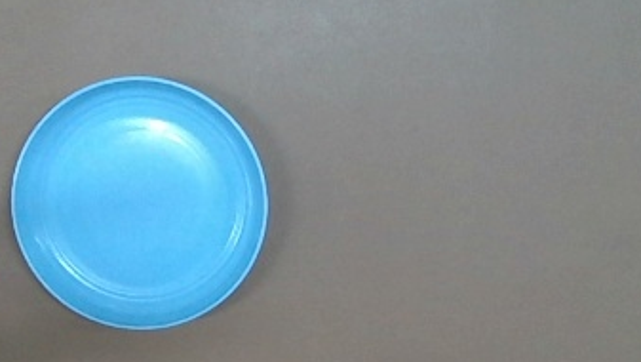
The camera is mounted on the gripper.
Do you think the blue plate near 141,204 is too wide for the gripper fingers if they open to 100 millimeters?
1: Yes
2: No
1: Yes
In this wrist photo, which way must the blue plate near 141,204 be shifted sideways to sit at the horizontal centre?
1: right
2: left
1: right
